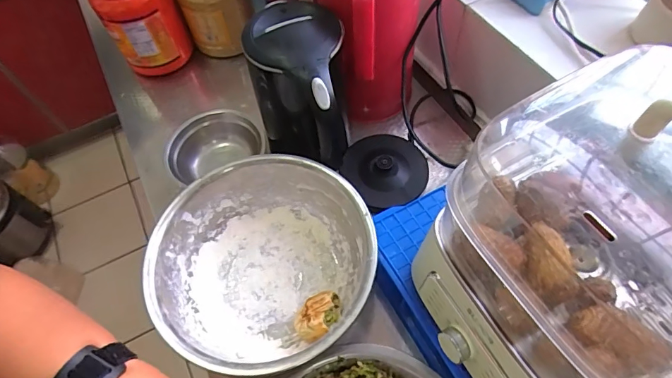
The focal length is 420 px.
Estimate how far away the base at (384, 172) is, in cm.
68.8
